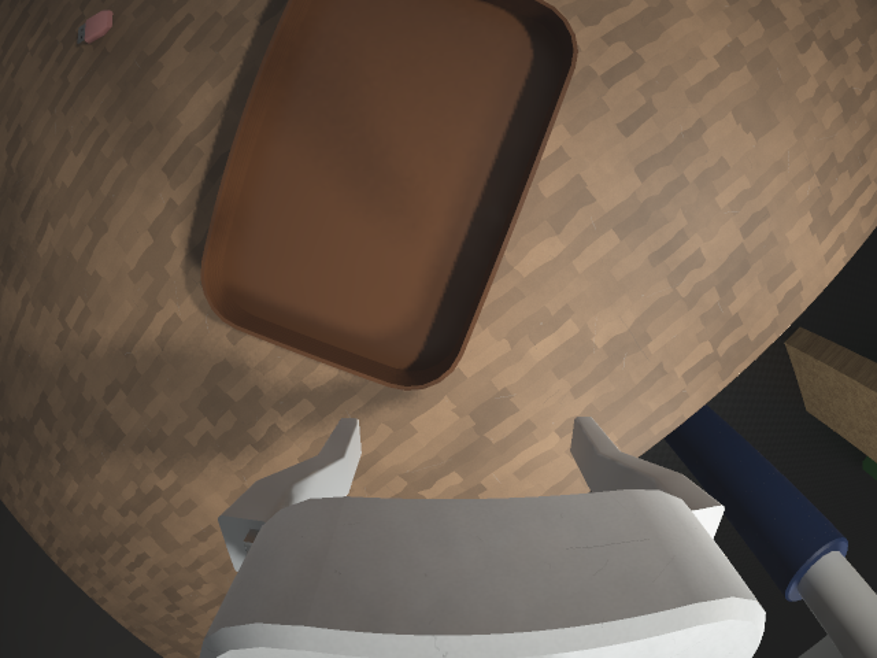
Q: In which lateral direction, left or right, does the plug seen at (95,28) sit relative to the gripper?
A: Left
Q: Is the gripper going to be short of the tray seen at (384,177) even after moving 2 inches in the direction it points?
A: Yes
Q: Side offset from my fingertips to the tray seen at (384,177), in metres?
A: 0.038 metres to the left
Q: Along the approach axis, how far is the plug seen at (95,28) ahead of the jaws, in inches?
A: ~2.9 inches
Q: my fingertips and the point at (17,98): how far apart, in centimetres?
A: ~40.6 centimetres
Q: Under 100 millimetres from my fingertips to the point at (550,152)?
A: No
